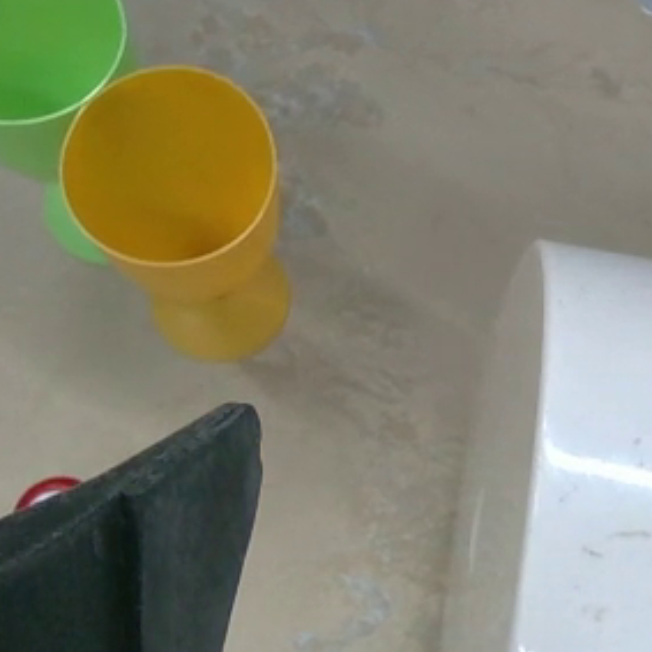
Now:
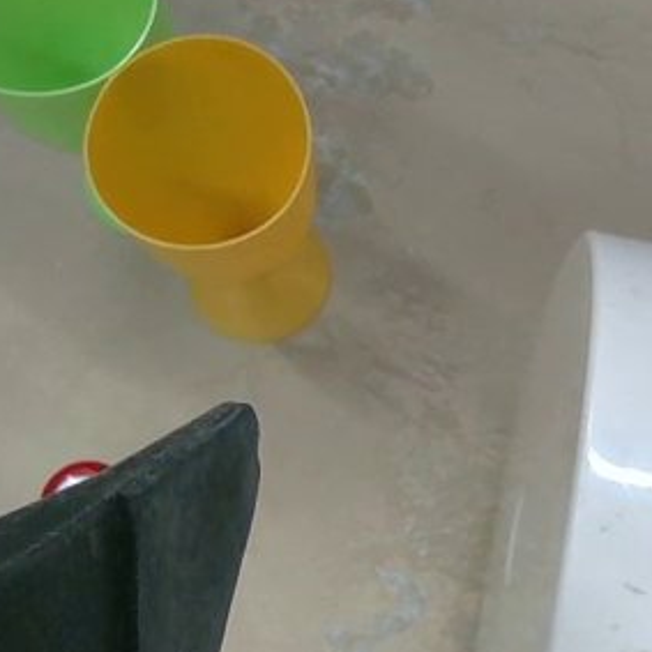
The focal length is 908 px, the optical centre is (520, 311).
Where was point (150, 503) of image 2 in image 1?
on the gripper
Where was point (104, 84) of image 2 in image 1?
[77, 112]
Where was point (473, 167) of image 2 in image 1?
[423, 190]
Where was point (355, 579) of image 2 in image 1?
[321, 586]
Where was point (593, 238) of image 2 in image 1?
[543, 246]
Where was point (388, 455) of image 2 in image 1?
[349, 466]
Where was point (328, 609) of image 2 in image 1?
[295, 617]
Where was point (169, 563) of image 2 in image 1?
on the gripper
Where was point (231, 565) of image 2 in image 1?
on the gripper
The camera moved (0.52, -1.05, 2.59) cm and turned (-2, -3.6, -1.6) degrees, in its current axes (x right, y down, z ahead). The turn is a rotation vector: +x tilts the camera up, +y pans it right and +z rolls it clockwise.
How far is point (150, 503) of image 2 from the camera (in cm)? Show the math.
Same point in image 1: it moves with the camera, so can't triangulate
Estimated depth ≈ 10.9 cm
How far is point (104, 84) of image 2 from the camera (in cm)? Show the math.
Same point in image 1: (77, 112)
Lens distortion: small
Without the rotation = (77, 112) rotated by (2, 3.6, 1.6) degrees = (148, 73)
Disparity in x = 148 - 104 = 44 px
Pixels from centre = 148 - 520 = -372 px
Depth = (focal length * move right - pixels from centre * move ahead) / disparity = (908 * 0.52 - (-372) * 2.59) / 44 = (472.16 - (-963.48)) / 44 = 1435.64 / 44 = 32.6 cm
